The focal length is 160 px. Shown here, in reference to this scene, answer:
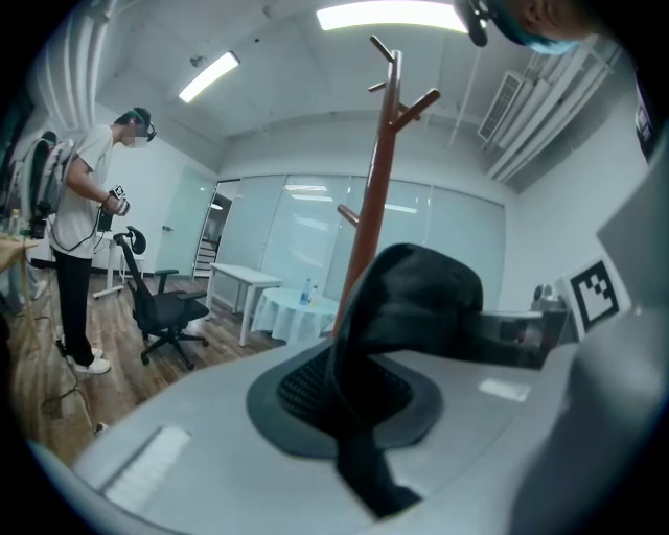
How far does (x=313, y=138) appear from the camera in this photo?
7.877 ft

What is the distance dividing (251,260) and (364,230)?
2.602m

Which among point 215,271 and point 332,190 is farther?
point 332,190

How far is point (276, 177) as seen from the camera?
2.488 m

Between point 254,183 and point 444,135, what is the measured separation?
11.269 ft

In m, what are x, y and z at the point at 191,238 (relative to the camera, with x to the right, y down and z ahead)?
(-3.301, -0.550, 2.862)

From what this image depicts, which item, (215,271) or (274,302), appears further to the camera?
(215,271)

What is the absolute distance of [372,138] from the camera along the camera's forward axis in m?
2.116

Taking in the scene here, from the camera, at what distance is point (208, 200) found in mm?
3017

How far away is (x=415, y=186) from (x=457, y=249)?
0.992m

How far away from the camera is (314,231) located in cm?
215.6

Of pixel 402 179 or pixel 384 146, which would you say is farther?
pixel 402 179

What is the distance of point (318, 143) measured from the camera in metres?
2.355

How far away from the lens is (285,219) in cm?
230.1

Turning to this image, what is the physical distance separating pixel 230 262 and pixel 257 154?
7.561ft

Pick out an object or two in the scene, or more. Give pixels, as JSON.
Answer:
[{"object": "dark cloth", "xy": [404, 312]}]

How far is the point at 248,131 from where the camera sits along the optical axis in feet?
8.738

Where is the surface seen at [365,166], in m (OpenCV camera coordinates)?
(0.438, -1.416, 2.091)
